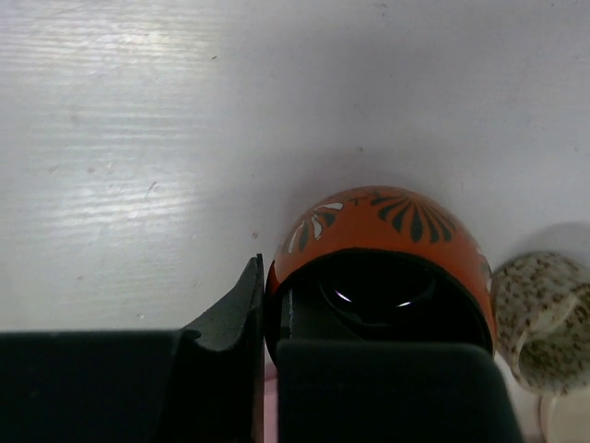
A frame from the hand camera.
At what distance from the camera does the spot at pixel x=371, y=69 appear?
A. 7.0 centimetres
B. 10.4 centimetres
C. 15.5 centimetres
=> C
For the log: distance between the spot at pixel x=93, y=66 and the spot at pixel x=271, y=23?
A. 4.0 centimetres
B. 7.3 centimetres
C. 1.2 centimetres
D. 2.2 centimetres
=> B
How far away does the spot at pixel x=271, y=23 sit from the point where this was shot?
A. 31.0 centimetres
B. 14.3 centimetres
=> B
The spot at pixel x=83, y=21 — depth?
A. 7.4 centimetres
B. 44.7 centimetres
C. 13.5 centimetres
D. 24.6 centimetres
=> C
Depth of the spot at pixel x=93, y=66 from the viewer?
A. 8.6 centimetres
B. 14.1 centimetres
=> B
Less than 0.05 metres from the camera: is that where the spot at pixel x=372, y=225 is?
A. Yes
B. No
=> B
